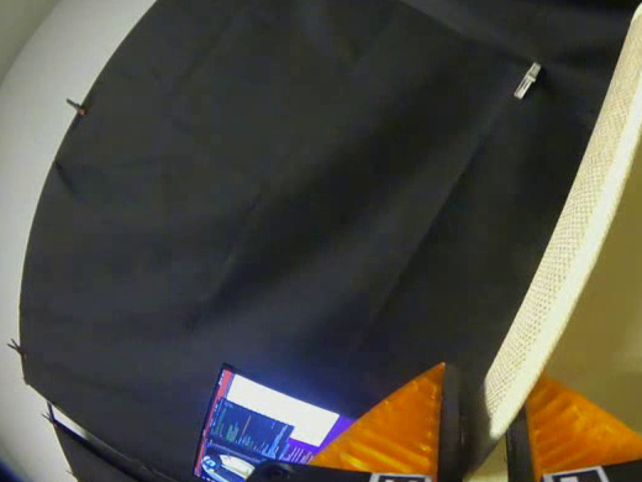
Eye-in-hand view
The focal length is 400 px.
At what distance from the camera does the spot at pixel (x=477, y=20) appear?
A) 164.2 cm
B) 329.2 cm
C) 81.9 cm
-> C
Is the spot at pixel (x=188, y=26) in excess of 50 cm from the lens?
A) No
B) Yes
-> B
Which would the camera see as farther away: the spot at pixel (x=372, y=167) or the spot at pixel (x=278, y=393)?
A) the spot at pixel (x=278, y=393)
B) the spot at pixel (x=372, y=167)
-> B
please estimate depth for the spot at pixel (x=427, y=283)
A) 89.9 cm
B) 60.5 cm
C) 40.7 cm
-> A
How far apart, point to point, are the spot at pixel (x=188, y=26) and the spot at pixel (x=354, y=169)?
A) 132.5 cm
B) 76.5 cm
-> B
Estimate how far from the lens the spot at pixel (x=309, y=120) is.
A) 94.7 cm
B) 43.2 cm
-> A
